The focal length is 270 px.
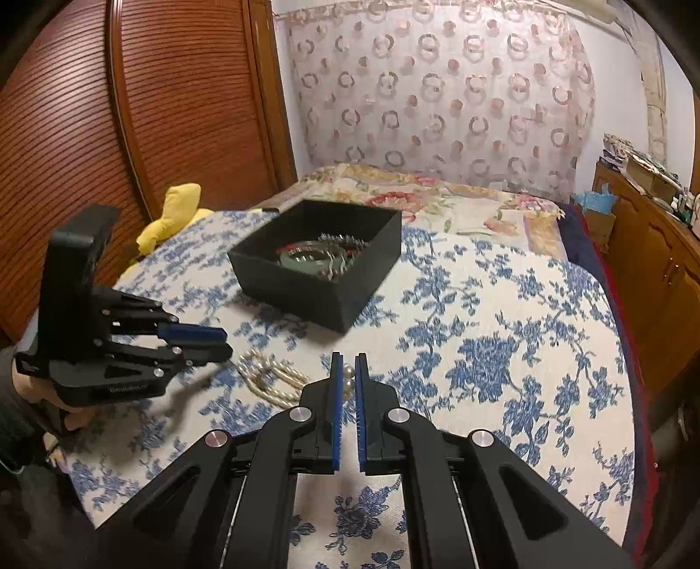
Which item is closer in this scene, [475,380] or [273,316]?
[475,380]

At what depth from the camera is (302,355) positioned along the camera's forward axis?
0.210 meters

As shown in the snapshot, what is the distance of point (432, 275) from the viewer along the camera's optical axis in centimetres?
26.8

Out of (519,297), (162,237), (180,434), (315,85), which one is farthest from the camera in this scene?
(315,85)

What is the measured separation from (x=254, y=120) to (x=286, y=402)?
4.386 ft

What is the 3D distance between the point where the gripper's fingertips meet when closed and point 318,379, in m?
0.072

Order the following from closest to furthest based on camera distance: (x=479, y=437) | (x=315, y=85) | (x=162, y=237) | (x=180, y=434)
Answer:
(x=479, y=437)
(x=180, y=434)
(x=162, y=237)
(x=315, y=85)

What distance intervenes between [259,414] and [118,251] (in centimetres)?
90.6

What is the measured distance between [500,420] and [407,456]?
128mm

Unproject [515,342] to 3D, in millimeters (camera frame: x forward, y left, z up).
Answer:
(192, -140, -39)

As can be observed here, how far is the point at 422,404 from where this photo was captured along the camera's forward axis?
168mm

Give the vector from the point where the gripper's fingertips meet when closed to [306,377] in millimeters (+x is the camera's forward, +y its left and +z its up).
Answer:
(65, 33, -24)

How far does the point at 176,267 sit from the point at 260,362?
0.251 meters

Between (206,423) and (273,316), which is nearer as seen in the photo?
(206,423)

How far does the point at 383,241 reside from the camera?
0.239m

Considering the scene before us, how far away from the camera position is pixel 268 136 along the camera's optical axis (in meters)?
1.167

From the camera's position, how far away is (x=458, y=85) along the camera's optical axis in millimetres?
1310

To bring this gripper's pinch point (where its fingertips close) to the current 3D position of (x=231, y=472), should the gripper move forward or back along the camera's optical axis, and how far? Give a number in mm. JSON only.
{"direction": "back", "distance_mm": 72}

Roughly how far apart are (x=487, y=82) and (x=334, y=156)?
54.30 inches

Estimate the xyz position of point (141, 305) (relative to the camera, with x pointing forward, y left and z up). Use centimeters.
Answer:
(18.0, 17.5, -0.8)

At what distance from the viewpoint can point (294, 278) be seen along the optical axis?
20.4 centimetres

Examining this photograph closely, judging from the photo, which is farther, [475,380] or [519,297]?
[519,297]

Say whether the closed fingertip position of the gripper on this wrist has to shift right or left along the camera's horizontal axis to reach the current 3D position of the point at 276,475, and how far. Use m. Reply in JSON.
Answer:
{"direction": "left", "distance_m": 0.018}

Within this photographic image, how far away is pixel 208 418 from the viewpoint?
0.559ft

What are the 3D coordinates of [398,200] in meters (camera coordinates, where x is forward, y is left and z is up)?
(1.100, -0.216, 0.409)

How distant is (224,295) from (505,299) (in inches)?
11.58

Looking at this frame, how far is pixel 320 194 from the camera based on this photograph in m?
1.156
